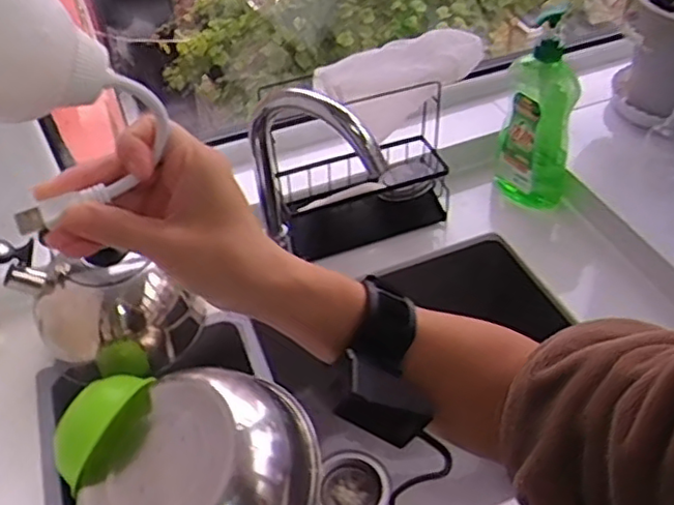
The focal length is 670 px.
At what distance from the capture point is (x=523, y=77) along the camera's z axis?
2.912ft

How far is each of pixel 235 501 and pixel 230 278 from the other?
40.1 cm

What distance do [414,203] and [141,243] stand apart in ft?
2.10

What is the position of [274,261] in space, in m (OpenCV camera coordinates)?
(-0.033, 0.005, 0.357)

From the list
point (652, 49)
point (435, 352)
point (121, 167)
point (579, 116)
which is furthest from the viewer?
point (579, 116)

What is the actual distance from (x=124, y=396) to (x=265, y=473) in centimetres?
17.5

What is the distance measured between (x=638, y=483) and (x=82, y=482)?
586 millimetres

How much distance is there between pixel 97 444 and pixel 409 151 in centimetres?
56.2

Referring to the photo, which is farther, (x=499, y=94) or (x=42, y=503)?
(x=499, y=94)

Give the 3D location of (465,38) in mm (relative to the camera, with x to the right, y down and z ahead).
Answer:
(150, -249, 779)

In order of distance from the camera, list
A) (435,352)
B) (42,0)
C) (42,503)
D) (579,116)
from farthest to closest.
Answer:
(579,116) > (42,503) > (435,352) > (42,0)

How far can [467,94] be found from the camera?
1.07 metres

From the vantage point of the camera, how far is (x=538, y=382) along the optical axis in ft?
1.11

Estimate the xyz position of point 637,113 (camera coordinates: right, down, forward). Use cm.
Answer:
(42.8, -19.9, 95.2)

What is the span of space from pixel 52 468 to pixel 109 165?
51.9cm

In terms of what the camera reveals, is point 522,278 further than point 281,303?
Yes

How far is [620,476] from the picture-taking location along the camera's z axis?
294 mm

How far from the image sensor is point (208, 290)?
1.150ft

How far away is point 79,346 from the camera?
77.9 centimetres

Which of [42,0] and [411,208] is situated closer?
[42,0]

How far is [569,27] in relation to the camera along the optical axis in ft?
3.67

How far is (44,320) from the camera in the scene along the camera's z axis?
0.79m

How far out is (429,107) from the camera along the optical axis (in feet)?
3.30
